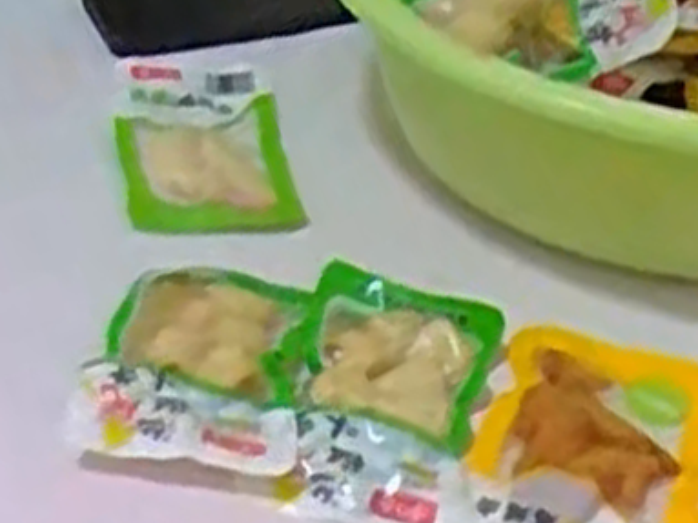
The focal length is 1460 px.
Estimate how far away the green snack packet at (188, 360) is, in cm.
55.4
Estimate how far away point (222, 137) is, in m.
0.70
